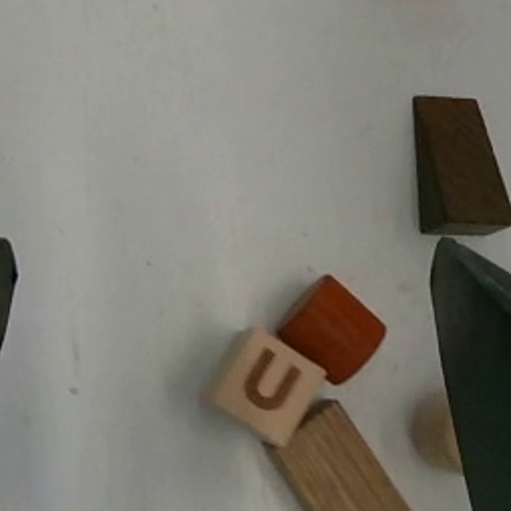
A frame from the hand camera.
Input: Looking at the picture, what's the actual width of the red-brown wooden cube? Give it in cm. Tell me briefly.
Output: Close to 3.2 centimetres.
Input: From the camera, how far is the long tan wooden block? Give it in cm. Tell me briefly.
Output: About 27.4 centimetres.
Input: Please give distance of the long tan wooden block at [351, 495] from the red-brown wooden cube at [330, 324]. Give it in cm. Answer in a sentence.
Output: I get 6.0 centimetres.
